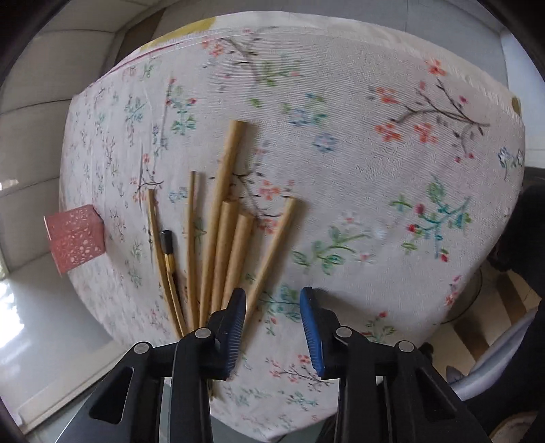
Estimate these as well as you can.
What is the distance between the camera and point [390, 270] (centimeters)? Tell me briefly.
9.5 centimeters from the camera.

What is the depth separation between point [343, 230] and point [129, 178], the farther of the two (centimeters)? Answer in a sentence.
That's about 7.3 centimeters.

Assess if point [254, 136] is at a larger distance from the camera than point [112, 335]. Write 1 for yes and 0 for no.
0

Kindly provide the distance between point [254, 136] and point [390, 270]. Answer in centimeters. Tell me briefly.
10.1 centimeters or so.

